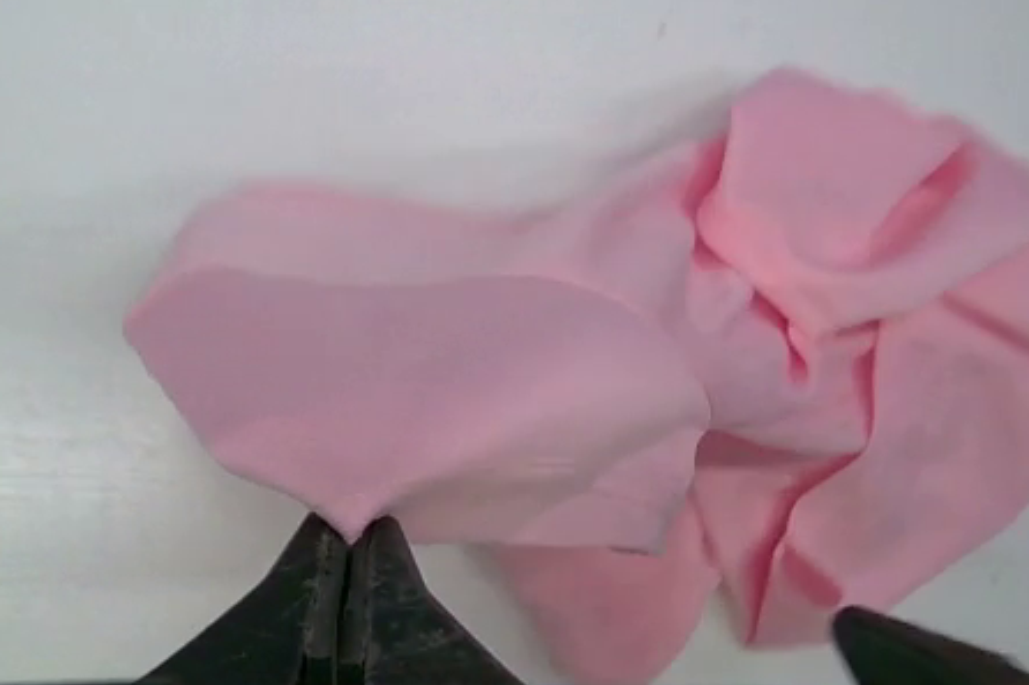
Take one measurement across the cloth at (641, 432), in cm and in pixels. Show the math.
Real size ≈ 19.0 cm
Opposite edges: (589, 193), (687, 639)
Size in the image = √((687 - 589)² + (639 - 193)²) = 457 px
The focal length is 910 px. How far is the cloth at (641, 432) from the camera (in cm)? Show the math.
Distance from the camera = focal length · real size / size in the image = 910 · 19.0 / 457 = 37.8 cm
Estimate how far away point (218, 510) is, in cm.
35.6
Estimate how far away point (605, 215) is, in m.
0.37
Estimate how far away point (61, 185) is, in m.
0.35
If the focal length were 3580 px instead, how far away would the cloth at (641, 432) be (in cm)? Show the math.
Distance from the camera = focal length · real size / size in the image = 3580 · 19.0 / 457 = 148.8 cm
